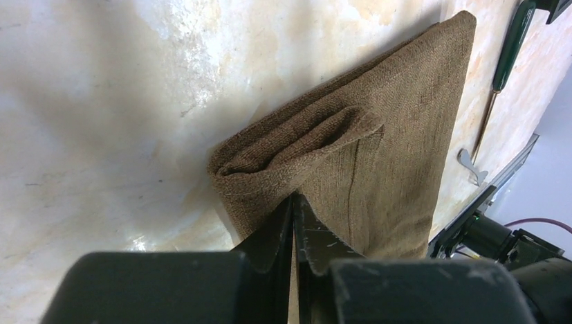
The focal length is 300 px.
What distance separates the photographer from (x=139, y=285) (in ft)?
0.104

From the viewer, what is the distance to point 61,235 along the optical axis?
9.0cm

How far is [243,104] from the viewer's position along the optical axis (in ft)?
0.363

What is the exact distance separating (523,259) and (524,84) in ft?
0.833

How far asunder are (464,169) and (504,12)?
0.197 meters

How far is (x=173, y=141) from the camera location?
99mm

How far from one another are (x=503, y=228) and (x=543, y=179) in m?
0.327

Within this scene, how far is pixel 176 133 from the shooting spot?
99 millimetres

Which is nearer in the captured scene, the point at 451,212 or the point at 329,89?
the point at 329,89

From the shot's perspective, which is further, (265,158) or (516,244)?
(516,244)

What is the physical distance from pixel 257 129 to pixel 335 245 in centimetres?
5.6

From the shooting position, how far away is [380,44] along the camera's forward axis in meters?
0.146

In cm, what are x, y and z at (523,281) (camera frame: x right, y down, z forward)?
(17.8, 8.9, 21.6)

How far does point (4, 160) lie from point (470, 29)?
0.220 metres

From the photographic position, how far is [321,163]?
14.6 centimetres

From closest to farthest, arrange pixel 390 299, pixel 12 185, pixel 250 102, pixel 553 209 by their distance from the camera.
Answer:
pixel 390 299 → pixel 12 185 → pixel 250 102 → pixel 553 209

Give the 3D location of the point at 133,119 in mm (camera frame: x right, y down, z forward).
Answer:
(-45, -12, 88)

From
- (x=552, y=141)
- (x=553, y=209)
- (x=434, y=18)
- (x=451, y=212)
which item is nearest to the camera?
(x=434, y=18)

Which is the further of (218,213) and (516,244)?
(516,244)

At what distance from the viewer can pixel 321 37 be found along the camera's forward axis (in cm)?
11.9

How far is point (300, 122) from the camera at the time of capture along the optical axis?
128mm

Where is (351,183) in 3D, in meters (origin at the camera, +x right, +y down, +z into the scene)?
(0.039, 0.012, 0.176)

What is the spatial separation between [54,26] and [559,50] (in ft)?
1.814
